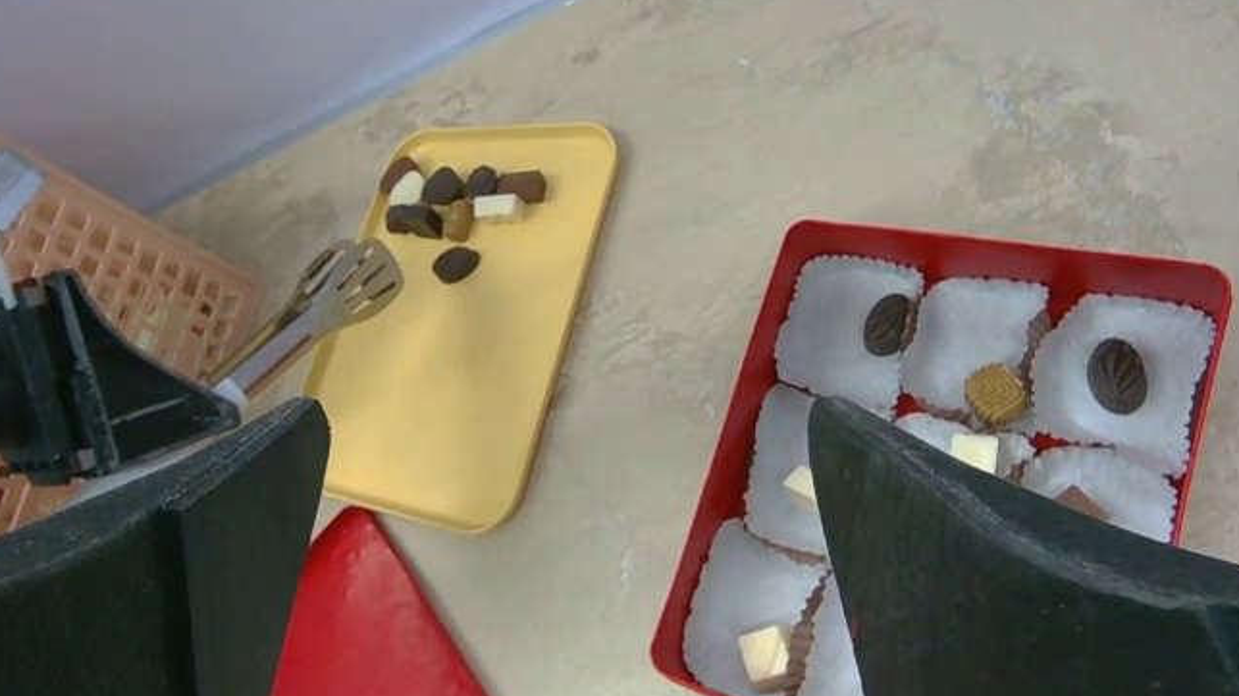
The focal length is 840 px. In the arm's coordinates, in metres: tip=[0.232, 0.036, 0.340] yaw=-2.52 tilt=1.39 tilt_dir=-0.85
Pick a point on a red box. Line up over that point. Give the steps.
Red box: at (1078, 274)
Spot straight below the gripper: (884, 629)
Offset right in the picture ≈ 0.121 m
Offset up in the picture ≈ 0.155 m
Picture right, in the arm's axes = (cos(yaw), sin(yaw)) = (cos(-2.52), sin(-2.52)) = (-0.813, -0.582)
Picture up, in the arm's axes = (-sin(yaw), cos(yaw)) = (0.582, -0.813)
Move = offset right * picture right + offset up * picture up = 0.121 * (-0.813, -0.582) + 0.155 * (0.582, -0.813) = (-0.008, -0.196) m
Goal = tip + move = (0.232, 0.036) + (-0.008, -0.196) = (0.224, -0.160) m
Length of the move = sqrt((-0.008)^2 + (-0.196)^2) = 0.196 m
Lined up before the move (within 0.02 m)? 0.196 >= 0.02, so no
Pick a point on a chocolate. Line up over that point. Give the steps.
Chocolate: at (1118, 376)
Spot straight below the gripper: (884, 629)
Offset right in the picture ≈ 0.127 m
Offset up in the picture ≈ 0.105 m
Picture right, in the arm's axes = (cos(yaw), sin(yaw)) = (cos(-2.52), sin(-2.52)) = (-0.813, -0.582)
Picture up, in the arm's axes = (-sin(yaw), cos(yaw)) = (0.582, -0.813)
Move = offset right * picture right + offset up * picture up = 0.127 * (-0.813, -0.582) + 0.105 * (0.582, -0.813) = (-0.042, -0.159) m
Goal = tip + move = (0.232, 0.036) + (-0.042, -0.159) = (0.190, -0.123) m
Length of the move = sqrt((-0.042)^2 + (-0.159)^2) = 0.164 m
Lined up before the move (within 0.02 m)? 0.164 >= 0.02, so no
